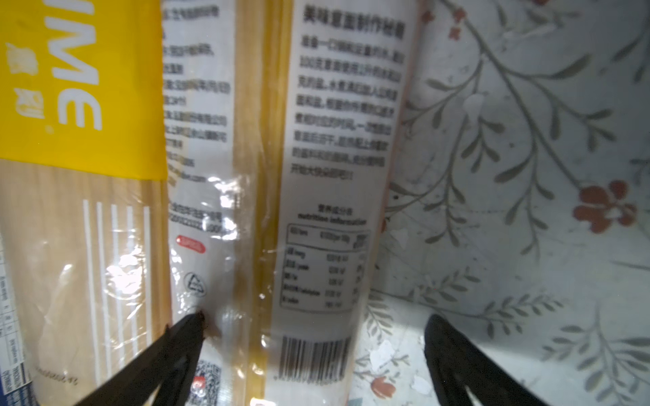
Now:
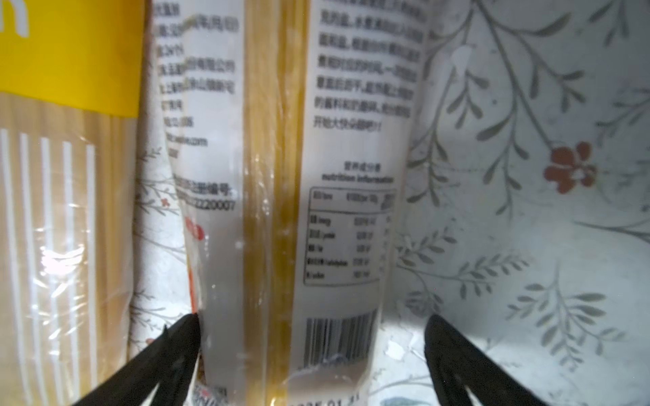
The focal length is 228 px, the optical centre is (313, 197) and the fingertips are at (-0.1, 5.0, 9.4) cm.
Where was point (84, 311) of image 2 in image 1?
[143, 340]
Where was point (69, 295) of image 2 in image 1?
[132, 326]
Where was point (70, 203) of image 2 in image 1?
[132, 253]
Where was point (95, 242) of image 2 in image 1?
[150, 284]
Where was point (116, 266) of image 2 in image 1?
[167, 301]
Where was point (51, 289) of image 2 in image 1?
[119, 322]
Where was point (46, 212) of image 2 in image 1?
[115, 262]
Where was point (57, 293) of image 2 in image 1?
[123, 325]
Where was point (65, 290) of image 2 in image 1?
[129, 322]
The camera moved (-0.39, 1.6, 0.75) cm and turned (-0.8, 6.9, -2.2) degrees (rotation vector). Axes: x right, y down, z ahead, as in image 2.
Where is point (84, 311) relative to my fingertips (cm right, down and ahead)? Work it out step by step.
Same point in image 1: (143, 340)
Lens distortion: small, but non-square pixels can throw off triangulation
Depth by eye ~ 9.0 cm
Right of the camera ~ -9.1 cm
Down from the camera ~ 4.2 cm
From the fingertips = (right, down, depth) - fingertips = (-9.1, 4.2, 9.0) - (-0.1, 5.0, 9.4) = (-9.0, -0.8, -0.4) cm
Would the fingertips close on that exact spot? no
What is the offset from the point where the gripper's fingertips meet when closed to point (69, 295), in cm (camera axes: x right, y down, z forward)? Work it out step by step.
Same point in image 1: (132, 326)
Lens distortion: small, but non-square pixels can throw off triangulation
Depth by eye ~ 8.7 cm
Right of the camera ~ -9.3 cm
Down from the camera ~ 3.5 cm
From the fingertips = (right, down, depth) - fingertips = (-9.3, 3.5, 8.7) - (-0.1, 5.0, 9.4) = (-9.2, -1.5, -0.7) cm
Would the fingertips close on that exact spot? no
